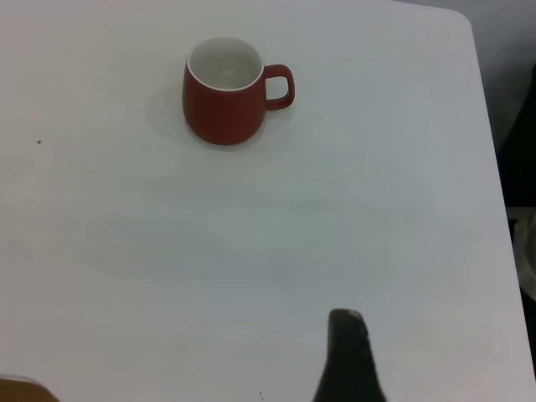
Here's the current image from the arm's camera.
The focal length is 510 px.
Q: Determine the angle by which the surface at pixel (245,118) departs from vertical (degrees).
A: 4°
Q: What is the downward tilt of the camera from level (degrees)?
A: 59°
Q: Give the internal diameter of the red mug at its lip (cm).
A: 7 cm
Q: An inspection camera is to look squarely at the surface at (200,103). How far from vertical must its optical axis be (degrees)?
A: 84°
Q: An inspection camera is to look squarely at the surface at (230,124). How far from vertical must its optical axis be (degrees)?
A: 84°
